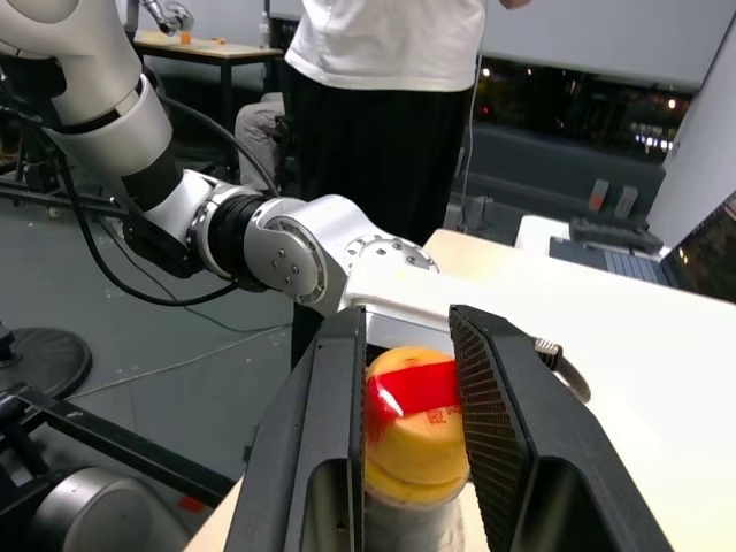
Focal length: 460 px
How far is the yellow cap @ x=418, y=445 from me, looking through this camera?
(A) 0.277m
(B) 0.158m
(C) 0.090m
C
what's the real distance the yellow cap @ x=418, y=445 to pixel x=526, y=351
Give it in metres.
0.030m
What depth does the camera see pixel x=262, y=246 at?
(A) 0.270m
(B) 0.028m
(C) 0.059m
(D) 0.127m
A
Farther one, pixel x=526, y=351 or pixel x=92, y=369?
(A) pixel x=92, y=369
(B) pixel x=526, y=351
A
Is it the case that pixel x=508, y=361 lies farther from the camera than pixel x=128, y=492?
(A) Yes
(B) No
B
Guess how far pixel x=600, y=449 is from the lens.
(A) 0.096m
(B) 0.062m
(C) 0.039m
B
the depth at pixel x=706, y=274?
(A) 0.532m
(B) 2.391m
(C) 0.878m
(D) 1.449m
C
Give me the direct distance from pixel x=600, y=449 to pixel x=706, y=274.
(A) 2.318m
(B) 1.551m
(C) 0.694m
(D) 1.038m
D
